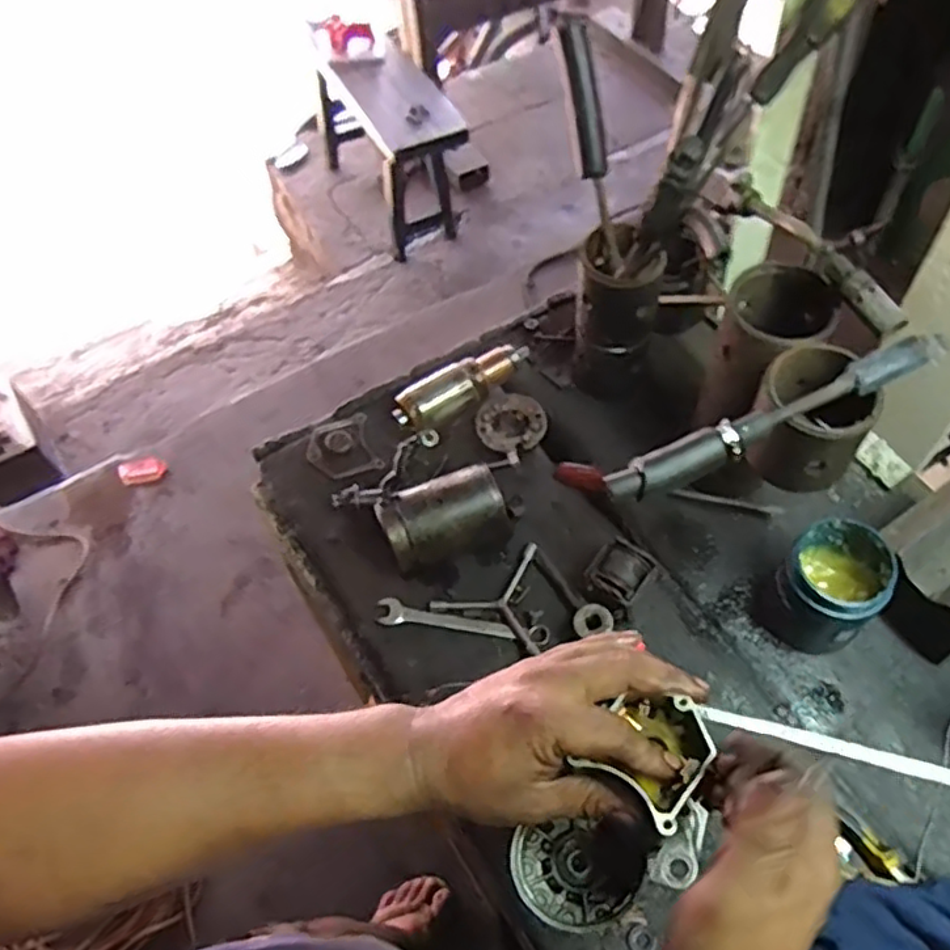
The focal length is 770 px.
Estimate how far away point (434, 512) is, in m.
0.72
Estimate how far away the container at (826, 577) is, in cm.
70.1
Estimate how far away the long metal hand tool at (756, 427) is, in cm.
55.0
